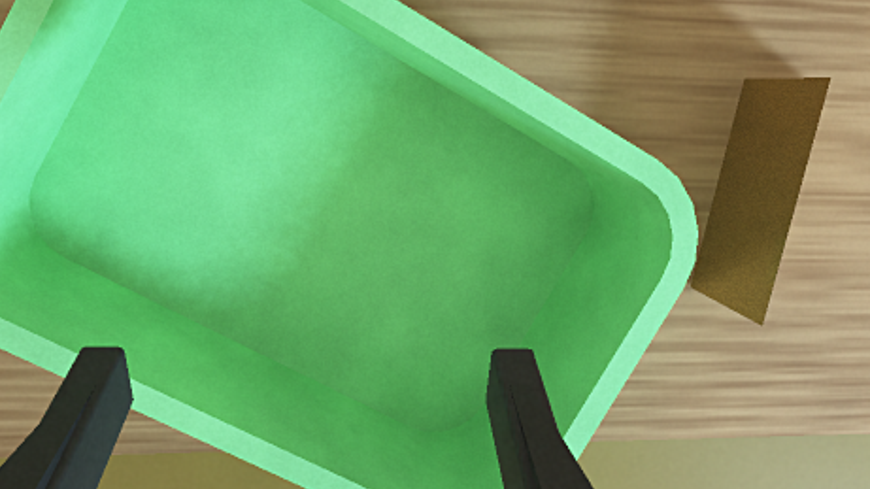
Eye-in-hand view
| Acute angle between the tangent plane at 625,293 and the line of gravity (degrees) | 0 |
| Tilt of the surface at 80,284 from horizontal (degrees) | 90 |
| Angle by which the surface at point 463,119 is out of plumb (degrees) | 90 |
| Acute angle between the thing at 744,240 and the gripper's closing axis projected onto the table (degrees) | 80 |
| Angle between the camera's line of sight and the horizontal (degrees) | 73 |
